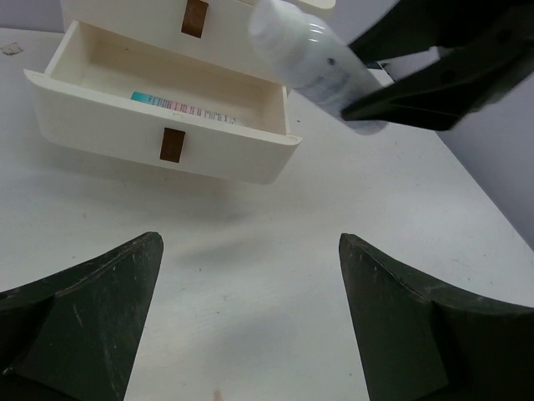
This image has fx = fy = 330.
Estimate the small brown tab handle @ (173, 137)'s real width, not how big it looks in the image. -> 2.0 centimetres
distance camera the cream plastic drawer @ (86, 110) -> 30.1 centimetres
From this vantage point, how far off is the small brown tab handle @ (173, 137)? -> 32.4 centimetres
